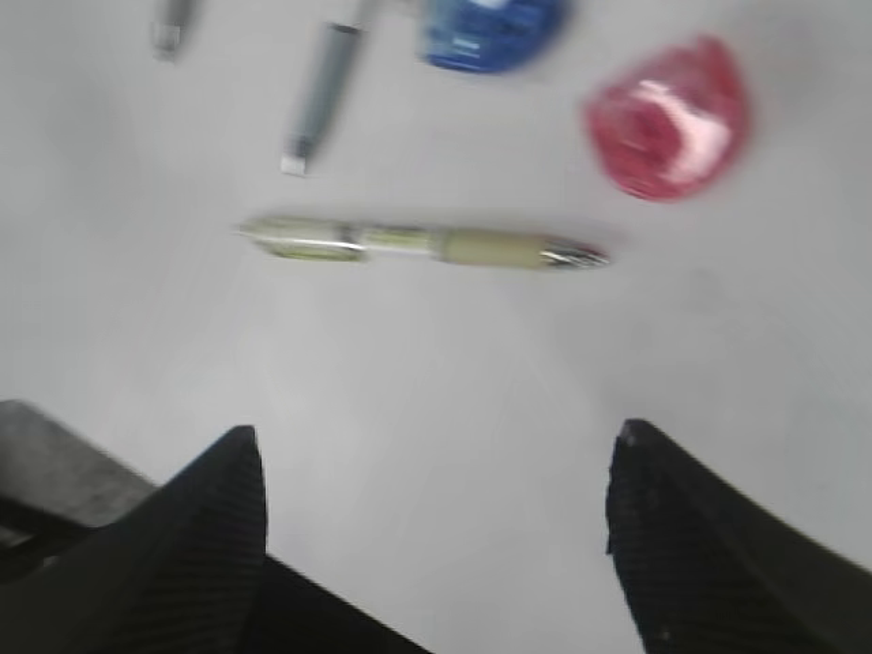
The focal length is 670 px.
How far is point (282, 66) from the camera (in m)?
0.250
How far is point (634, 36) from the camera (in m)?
0.191
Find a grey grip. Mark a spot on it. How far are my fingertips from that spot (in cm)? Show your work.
Where the fingertips would meet: at (431, 441), depth ≈ 12.1 cm
Grey grip: at (344, 37), depth ≈ 22.6 cm
Forward = object depth − fingertip depth = 22.6 − 12.1 = 10.5 cm
Right of the fingertips ≈ -3.0 cm
Down from the fingertips ≈ -11.4 cm
Distance = √(forward² + right² + down²) = √(10.5² + (-3.0)² + (-11.4)²) = 15.8 cm
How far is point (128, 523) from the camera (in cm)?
8.5
